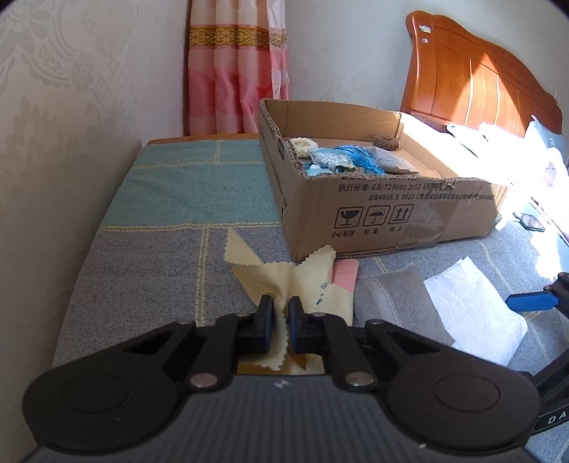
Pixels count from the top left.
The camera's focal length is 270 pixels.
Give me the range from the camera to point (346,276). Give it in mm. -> about 188 mm
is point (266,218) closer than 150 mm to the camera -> no
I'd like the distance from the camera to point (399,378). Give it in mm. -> about 55 mm
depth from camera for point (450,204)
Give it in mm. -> about 199 mm
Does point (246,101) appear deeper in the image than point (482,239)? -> yes
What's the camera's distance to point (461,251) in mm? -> about 234 mm
